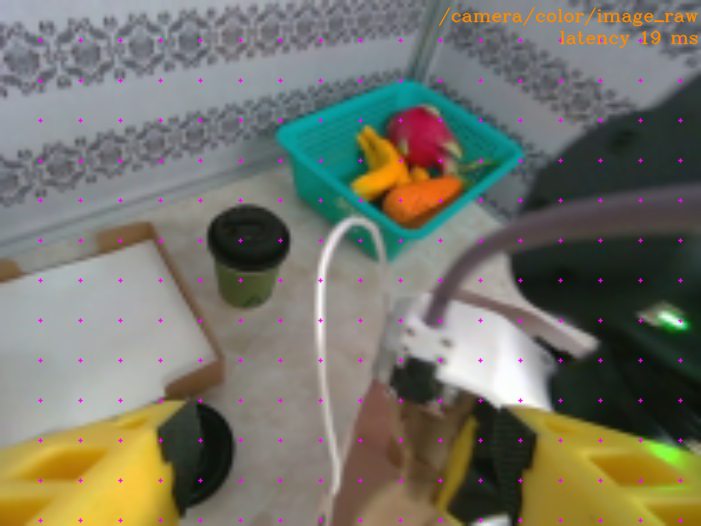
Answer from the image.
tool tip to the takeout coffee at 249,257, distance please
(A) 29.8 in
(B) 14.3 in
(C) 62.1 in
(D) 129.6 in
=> B
